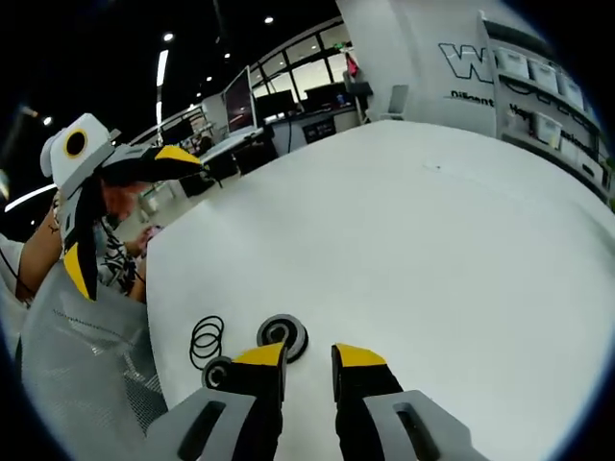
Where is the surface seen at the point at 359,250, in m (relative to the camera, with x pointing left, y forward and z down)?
(-0.058, 0.231, 0.007)

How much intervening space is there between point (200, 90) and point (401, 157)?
5.58 meters

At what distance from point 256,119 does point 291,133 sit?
4.907 feet

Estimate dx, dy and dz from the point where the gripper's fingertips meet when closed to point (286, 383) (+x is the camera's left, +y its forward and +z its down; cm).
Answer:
(2.3, 1.0, 5.0)

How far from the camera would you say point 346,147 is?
572 millimetres

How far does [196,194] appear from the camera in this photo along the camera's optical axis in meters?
3.14

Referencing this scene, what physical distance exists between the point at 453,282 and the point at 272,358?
17.9cm

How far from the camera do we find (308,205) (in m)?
0.34

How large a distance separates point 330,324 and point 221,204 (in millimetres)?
401

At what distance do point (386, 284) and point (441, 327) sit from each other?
69 millimetres

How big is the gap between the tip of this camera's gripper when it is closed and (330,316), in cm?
5.3

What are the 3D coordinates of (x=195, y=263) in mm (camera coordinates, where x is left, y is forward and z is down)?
(185, 291, 31)

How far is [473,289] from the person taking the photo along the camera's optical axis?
0.15 m

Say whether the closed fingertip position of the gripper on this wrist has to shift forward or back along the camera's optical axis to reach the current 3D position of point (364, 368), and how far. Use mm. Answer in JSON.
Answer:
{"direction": "back", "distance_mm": 51}

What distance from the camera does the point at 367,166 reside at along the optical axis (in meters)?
0.42

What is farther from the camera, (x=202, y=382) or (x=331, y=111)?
(x=331, y=111)

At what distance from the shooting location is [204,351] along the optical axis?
0.555ft

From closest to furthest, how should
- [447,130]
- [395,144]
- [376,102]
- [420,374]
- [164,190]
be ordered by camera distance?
[420,374] < [395,144] < [447,130] < [376,102] < [164,190]

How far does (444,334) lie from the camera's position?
131 mm

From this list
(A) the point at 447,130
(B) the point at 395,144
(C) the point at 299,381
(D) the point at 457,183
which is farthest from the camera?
(A) the point at 447,130

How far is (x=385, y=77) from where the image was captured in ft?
5.10

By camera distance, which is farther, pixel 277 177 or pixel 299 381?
pixel 277 177

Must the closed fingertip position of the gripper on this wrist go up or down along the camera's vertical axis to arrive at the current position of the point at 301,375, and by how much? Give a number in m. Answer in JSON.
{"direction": "down", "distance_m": 0.043}

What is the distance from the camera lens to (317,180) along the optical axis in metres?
0.41

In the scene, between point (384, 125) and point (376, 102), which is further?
point (376, 102)

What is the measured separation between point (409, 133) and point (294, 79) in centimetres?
368.2

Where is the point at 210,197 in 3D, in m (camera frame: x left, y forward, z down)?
(0.281, 0.518, -0.134)
